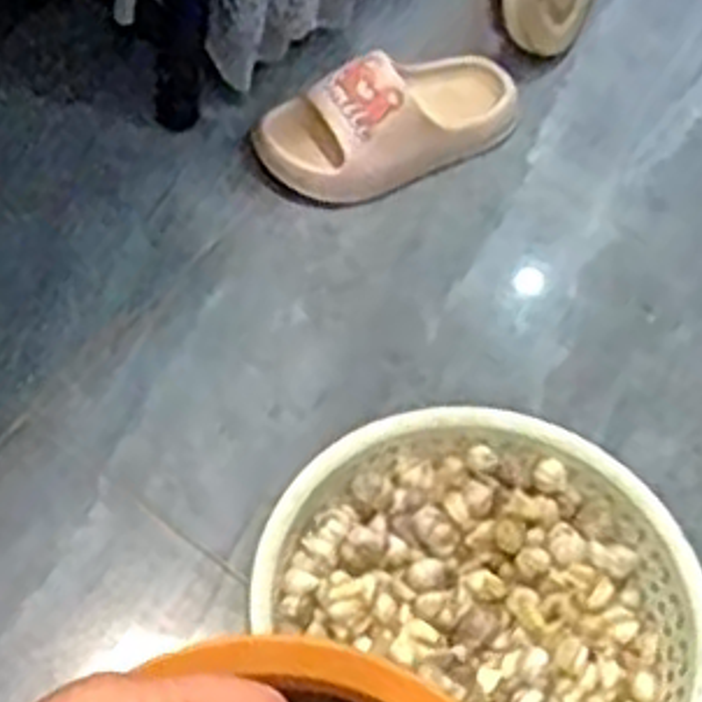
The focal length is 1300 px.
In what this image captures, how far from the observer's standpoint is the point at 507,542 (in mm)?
869

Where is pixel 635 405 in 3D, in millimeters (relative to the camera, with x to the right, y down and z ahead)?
(222, 43, 1030)

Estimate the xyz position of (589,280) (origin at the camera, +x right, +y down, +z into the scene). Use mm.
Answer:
(196, -58, 1094)

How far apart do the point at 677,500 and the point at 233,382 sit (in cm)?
34.7

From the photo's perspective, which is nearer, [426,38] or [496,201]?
[496,201]

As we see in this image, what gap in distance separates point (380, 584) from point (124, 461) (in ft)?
0.73

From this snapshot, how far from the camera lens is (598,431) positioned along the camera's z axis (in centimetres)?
101.1

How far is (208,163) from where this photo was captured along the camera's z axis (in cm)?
111.2

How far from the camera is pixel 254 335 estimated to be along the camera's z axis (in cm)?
102.4

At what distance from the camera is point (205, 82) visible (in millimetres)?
1125

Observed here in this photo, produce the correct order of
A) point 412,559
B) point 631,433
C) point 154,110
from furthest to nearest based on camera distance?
point 154,110 → point 631,433 → point 412,559

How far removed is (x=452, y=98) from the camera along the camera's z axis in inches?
44.41

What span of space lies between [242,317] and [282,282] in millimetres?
48

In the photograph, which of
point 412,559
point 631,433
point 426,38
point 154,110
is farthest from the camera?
point 426,38

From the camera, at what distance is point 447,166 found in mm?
1149

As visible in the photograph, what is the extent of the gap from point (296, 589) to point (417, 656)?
0.09 metres

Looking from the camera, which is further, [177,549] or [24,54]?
[24,54]

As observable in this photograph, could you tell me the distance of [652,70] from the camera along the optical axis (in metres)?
1.24

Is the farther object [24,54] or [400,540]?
[24,54]

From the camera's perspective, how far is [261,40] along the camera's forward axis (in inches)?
42.13

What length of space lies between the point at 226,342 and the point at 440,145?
26.2 cm

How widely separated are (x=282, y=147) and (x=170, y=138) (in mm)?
100

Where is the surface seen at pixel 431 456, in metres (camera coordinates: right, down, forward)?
(0.055, 0.072, 0.889)
